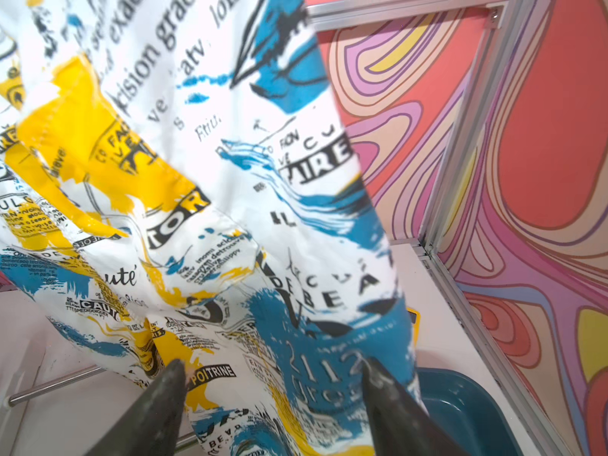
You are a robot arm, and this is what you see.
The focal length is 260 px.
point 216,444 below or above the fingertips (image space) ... Below
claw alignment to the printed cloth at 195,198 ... Left 3 centimeters and up 5 centimeters
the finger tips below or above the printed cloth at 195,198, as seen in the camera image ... Below
